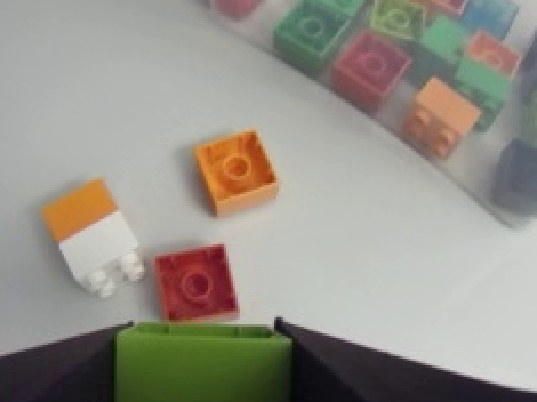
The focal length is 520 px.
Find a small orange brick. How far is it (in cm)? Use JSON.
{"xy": [234, 161], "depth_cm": 24.8}
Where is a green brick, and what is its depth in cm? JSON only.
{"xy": [309, 33], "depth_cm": 24.9}
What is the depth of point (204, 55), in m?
0.298
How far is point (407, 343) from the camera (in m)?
0.226
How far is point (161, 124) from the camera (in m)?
0.281
